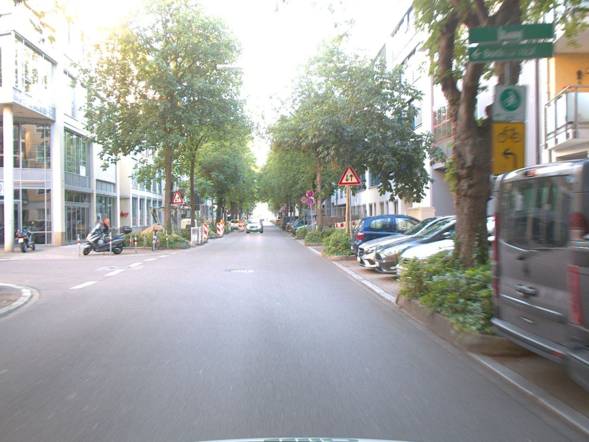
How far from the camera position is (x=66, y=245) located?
33.1 metres

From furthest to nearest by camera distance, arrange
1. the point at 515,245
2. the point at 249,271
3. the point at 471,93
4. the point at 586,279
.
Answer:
the point at 249,271 → the point at 471,93 → the point at 515,245 → the point at 586,279

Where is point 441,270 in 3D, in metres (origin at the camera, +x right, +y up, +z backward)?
(2.44, -0.78, -9.91)

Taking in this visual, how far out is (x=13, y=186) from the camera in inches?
1096

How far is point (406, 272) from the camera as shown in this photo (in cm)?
1026

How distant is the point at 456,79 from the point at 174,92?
21354 mm

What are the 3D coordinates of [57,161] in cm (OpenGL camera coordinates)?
(-1299, 313, -3230)

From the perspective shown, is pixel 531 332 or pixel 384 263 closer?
pixel 531 332

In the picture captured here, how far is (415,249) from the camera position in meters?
12.3

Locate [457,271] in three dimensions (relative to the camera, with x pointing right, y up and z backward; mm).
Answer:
(2243, -658, -8235)

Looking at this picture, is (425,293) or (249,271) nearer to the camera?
(425,293)

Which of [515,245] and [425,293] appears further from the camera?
[425,293]

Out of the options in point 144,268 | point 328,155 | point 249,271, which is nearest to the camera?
point 249,271

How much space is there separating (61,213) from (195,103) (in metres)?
9.64

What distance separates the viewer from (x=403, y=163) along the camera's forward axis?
24.5m

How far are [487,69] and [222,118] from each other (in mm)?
21619

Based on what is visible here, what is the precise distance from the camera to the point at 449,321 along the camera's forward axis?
7.88 meters

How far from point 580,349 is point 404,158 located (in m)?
19.5

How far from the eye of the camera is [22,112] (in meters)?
29.6

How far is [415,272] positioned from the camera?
10.1 metres

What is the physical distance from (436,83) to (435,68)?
1002 millimetres

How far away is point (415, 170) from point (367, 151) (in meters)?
1.96

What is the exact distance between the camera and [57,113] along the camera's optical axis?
32.3 meters
